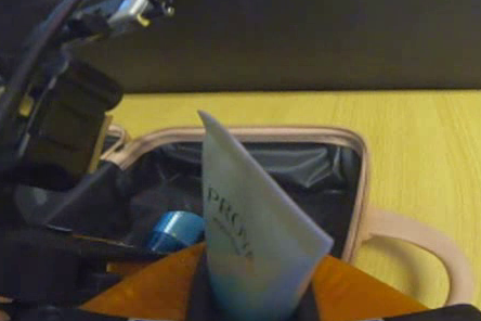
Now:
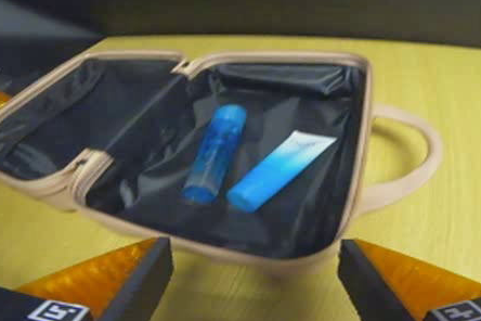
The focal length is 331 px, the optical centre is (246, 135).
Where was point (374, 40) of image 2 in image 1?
[382, 92]
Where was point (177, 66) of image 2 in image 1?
[108, 151]
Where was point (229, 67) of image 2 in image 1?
[177, 149]
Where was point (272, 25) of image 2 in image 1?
[243, 80]
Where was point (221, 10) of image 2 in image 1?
[179, 65]
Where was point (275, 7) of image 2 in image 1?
[244, 56]
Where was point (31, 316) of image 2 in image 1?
on the gripper
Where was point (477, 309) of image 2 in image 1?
on the gripper
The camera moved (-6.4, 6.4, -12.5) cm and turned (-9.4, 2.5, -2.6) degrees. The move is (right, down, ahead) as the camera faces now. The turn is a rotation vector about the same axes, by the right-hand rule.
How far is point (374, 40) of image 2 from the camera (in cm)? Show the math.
Match in image 1: (382, 92)
Lens distortion: too large to triangulate
Depth by eye ≈ 52.5 cm
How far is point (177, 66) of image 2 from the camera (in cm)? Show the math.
Match in image 1: (108, 151)
Lens distortion: too large to triangulate
Depth by eye ≈ 44.0 cm
